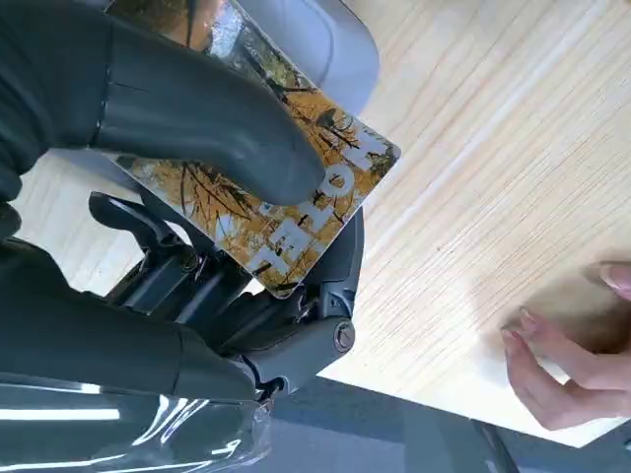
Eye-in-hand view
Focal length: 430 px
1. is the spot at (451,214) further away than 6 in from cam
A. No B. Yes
B
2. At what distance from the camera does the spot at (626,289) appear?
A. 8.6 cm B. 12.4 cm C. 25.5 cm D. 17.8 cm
C
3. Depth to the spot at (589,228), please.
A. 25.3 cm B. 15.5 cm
A
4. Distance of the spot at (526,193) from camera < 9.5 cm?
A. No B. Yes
A
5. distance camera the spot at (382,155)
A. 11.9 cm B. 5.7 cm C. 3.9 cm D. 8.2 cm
A
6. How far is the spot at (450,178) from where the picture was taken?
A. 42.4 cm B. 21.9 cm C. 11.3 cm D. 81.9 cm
B
